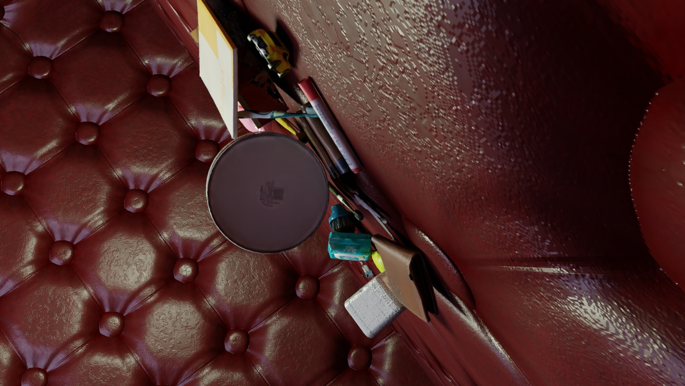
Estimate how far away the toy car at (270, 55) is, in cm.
61.3
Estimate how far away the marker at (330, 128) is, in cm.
63.9
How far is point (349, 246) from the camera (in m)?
1.070
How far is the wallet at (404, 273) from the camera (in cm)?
75.6
